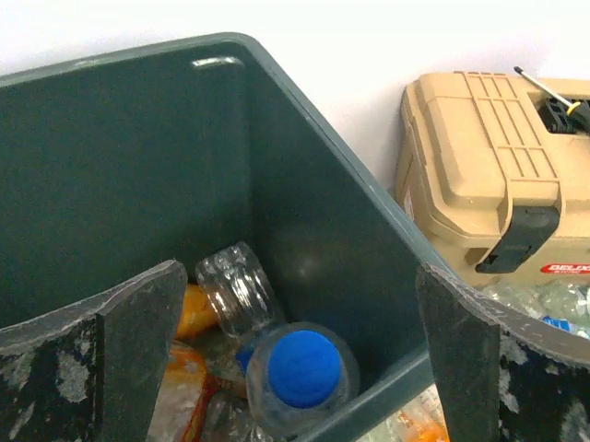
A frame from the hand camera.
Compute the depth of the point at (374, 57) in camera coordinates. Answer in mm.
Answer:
About 446 mm from the camera.
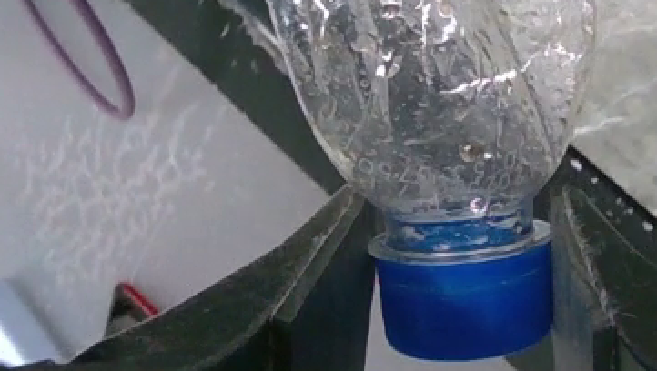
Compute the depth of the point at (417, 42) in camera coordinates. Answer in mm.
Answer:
About 115 mm from the camera.
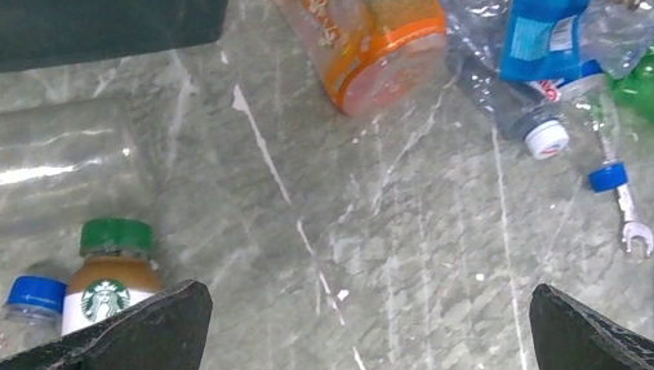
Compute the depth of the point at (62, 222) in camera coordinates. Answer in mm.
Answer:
About 348 mm from the camera.
